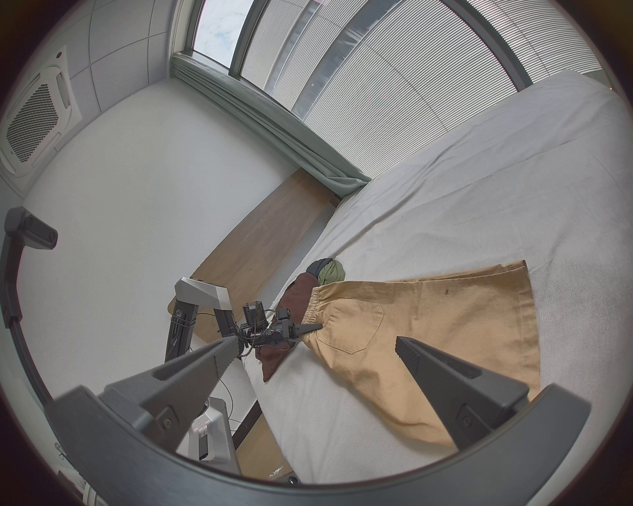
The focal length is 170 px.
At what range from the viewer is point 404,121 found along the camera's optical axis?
84.5cm

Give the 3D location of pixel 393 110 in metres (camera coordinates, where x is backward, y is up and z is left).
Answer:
(-0.826, 0.905, -0.486)

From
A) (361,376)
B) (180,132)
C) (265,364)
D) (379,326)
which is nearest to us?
(361,376)

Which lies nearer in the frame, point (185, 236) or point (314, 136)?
point (185, 236)

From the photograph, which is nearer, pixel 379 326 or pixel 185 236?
pixel 379 326

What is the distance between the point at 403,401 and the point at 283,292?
34.40 inches

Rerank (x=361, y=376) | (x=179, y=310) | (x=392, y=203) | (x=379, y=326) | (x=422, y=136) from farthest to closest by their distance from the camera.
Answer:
(x=422, y=136)
(x=392, y=203)
(x=179, y=310)
(x=379, y=326)
(x=361, y=376)

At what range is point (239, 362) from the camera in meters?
0.907

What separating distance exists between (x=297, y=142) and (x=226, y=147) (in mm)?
583

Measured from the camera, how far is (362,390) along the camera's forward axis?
0.211 metres

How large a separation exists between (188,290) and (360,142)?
1323 mm

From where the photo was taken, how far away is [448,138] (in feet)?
2.042

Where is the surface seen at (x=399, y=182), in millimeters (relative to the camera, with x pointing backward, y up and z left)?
(-752, 347, -410)

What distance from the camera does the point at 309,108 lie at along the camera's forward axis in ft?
3.414

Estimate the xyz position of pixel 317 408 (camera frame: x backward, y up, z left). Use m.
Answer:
(-0.280, -0.323, -0.002)

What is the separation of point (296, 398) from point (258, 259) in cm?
85.8

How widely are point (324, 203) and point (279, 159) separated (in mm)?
556

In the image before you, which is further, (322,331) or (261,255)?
(261,255)

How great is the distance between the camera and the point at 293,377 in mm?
406

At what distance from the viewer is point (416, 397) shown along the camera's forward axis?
15.5 centimetres

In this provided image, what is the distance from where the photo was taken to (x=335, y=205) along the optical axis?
1.493 m

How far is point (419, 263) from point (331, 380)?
12.82 inches

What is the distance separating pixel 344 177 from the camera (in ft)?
4.172
